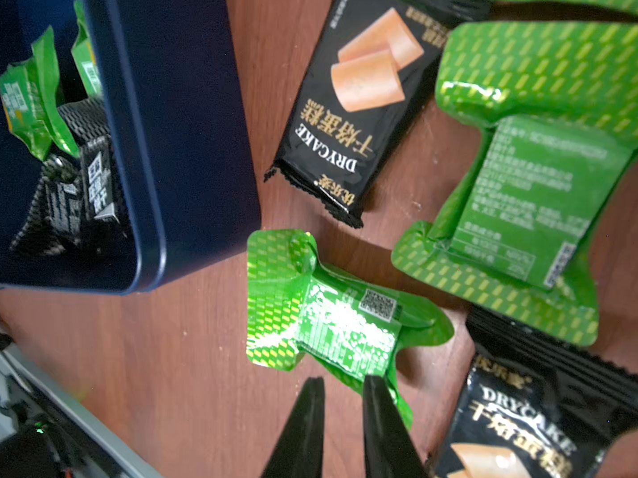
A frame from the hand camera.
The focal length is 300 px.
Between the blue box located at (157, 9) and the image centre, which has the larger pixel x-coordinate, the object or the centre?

The centre.

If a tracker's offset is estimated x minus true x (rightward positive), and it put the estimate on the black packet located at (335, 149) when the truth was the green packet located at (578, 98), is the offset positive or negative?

Negative.

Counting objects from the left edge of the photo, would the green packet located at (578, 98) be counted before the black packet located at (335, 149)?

No.

